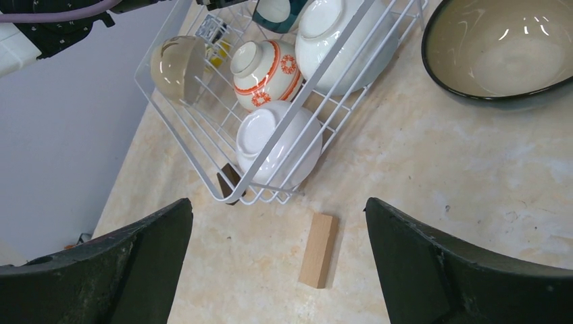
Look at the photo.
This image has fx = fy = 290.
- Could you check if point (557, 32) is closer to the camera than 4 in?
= No.
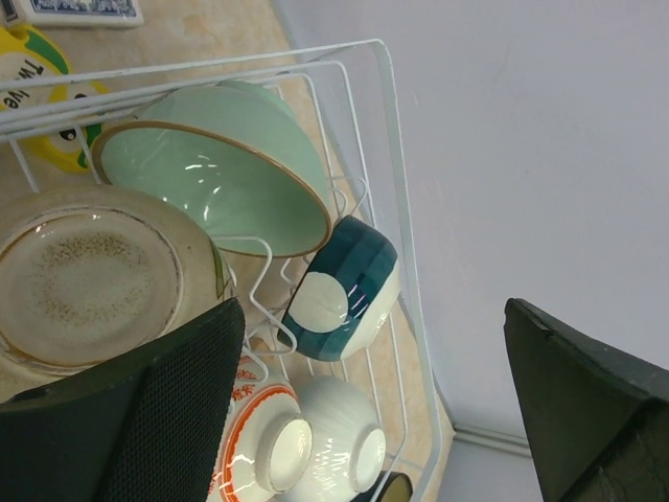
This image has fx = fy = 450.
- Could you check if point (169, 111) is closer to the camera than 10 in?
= Yes.
